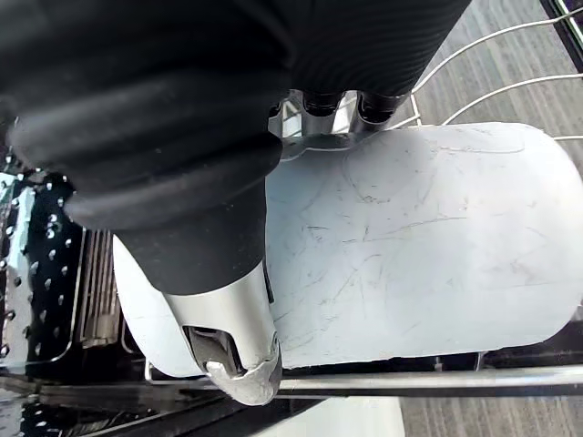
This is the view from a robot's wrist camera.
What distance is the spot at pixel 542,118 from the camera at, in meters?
0.546m from the camera.
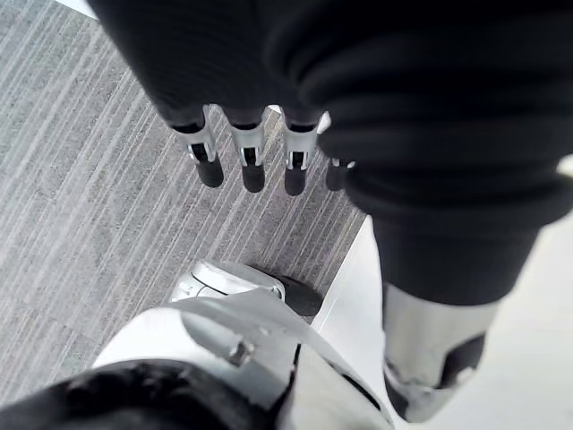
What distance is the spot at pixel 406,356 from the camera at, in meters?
0.086m from the camera.
